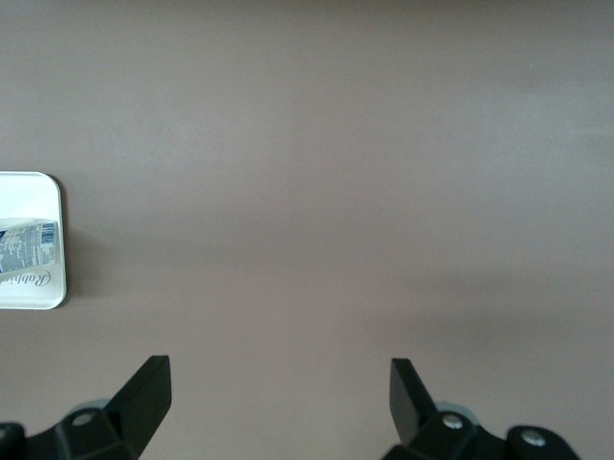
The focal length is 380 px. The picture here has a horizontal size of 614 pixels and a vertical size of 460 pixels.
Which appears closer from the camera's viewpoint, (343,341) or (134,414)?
(134,414)

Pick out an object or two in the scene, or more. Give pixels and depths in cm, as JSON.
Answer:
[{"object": "tray", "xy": [31, 288], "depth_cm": 59.6}]

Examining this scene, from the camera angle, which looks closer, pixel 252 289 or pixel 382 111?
pixel 382 111

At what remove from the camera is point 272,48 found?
554mm

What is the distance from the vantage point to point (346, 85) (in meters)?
0.56

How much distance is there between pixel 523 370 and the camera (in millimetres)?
603

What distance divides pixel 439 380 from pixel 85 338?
23.16 inches

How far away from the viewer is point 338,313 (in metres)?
0.60

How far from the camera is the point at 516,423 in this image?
0.61 m

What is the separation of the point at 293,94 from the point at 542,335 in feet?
1.80

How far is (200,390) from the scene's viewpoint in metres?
0.62

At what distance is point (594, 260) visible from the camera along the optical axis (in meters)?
0.58

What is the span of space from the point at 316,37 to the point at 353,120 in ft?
0.43

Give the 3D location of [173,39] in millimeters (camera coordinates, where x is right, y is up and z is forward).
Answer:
(-199, 285, 556)

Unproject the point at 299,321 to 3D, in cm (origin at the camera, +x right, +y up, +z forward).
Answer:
(-1.2, -14.7, 60.3)

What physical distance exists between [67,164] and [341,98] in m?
0.44

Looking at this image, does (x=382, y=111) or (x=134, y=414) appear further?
(x=382, y=111)

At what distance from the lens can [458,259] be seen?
585 mm
